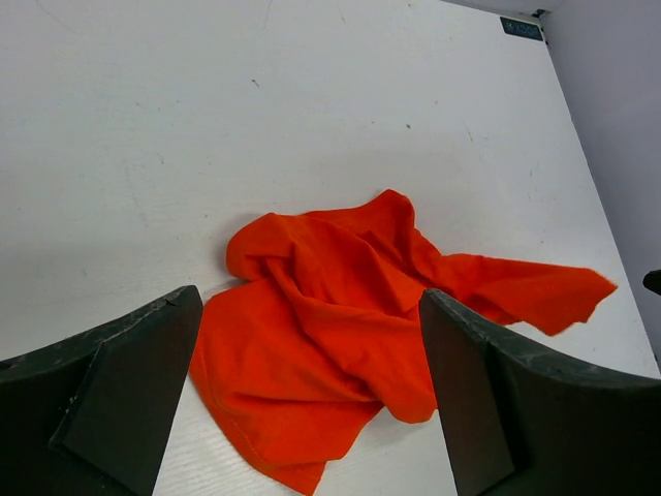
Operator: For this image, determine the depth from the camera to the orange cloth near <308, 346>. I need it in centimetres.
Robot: That's 36.6 cm.
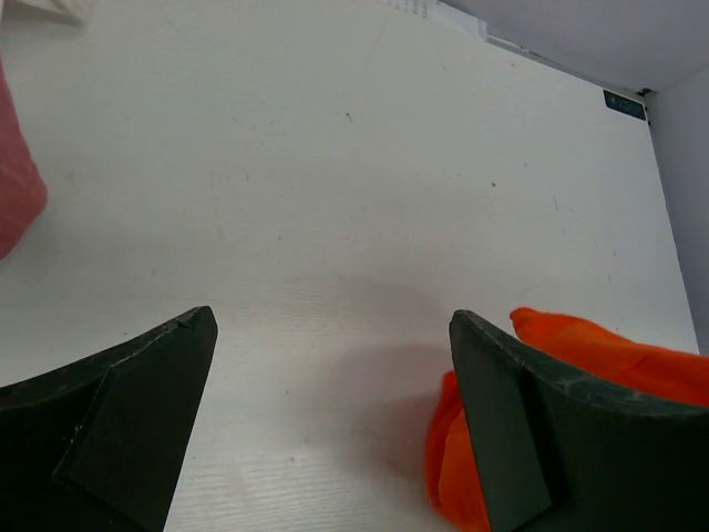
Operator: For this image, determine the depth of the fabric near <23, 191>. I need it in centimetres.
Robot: That's 29.0 cm.
